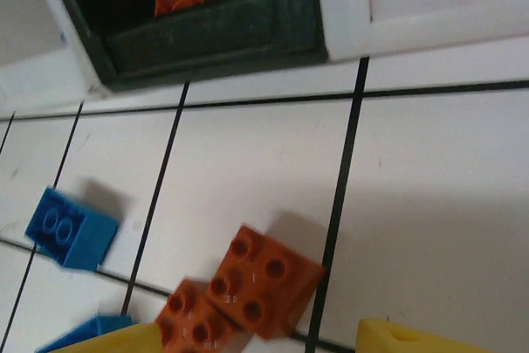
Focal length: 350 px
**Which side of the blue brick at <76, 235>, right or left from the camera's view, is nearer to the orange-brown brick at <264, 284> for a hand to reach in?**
right

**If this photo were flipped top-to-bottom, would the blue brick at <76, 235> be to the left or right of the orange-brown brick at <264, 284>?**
left

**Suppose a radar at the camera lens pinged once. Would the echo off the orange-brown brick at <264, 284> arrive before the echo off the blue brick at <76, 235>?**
yes

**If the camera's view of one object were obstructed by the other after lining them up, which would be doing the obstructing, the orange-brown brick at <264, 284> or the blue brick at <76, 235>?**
the orange-brown brick

